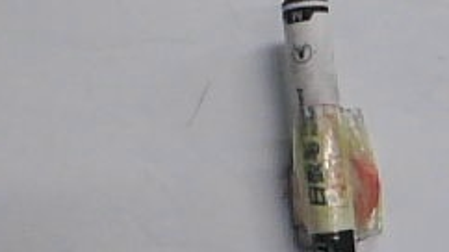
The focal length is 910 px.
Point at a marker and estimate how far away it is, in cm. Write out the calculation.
Position in the image: (327, 197)
Edge pixels: (302, 200), (354, 193)
Size in pixels = √((354 - 302)² + (200 - 193)²) = 52 px
Physical size ≈ 1.7 cm
Depth = focal length · physical size / size in pixels = 910 · 1.7 / 52 = 29.8 cm
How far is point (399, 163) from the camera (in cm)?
31.7
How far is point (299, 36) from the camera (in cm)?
29.3
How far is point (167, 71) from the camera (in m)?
0.311
